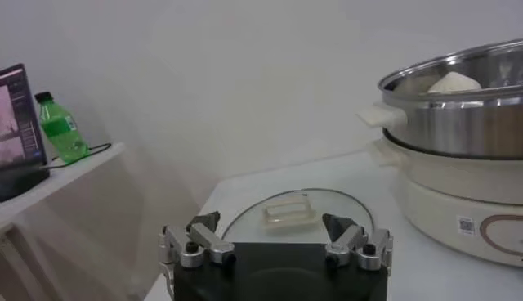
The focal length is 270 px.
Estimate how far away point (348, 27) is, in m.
0.616
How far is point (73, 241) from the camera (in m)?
1.060
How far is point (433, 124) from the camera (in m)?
0.305
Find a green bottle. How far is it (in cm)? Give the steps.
Location: (59, 125)
Opposite edges: (46, 133), (72, 119)
Size in pixels = sqrt((72 - 46)^2 + (133 - 119)^2) = 30 px
Physical size ≈ 6.4 cm
Distance = focal length * physical size / size in pixels = 270 * 6.4 / 30 = 57.6 cm
